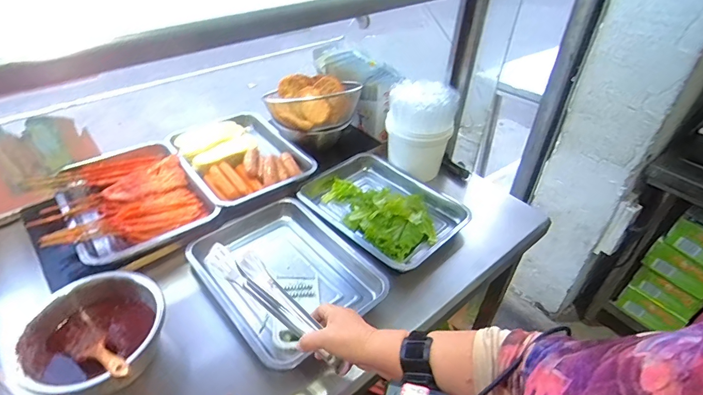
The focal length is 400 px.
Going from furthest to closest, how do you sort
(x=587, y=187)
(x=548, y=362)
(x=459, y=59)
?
(x=587, y=187), (x=459, y=59), (x=548, y=362)

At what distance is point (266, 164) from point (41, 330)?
20.15 inches

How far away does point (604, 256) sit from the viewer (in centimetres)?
142.6

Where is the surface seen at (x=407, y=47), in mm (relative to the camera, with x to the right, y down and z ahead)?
(155, -417, 1107)

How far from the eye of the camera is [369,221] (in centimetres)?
87.2

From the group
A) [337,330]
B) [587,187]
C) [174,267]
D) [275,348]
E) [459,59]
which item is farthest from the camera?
[587,187]

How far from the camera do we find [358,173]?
107.7 centimetres

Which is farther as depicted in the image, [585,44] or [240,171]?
[585,44]

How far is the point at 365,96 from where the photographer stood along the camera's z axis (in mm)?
1079

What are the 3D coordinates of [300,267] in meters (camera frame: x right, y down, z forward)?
(-0.103, 0.141, 0.799)

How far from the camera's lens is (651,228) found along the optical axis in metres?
1.325

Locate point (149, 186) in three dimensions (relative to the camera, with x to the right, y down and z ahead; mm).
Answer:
(-438, -24, 874)

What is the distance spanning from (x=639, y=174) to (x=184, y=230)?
130.7 centimetres

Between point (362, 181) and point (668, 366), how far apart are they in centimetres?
89.0

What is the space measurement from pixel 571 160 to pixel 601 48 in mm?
358

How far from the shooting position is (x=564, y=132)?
134.7cm

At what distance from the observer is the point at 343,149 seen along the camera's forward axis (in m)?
1.237

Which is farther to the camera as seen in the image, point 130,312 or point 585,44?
point 585,44

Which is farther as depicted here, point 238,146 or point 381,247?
point 238,146

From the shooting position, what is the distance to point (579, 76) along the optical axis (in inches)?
48.68

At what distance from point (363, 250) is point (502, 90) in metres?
1.256

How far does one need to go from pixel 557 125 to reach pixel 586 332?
3.035 ft

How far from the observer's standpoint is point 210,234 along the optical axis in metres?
0.816
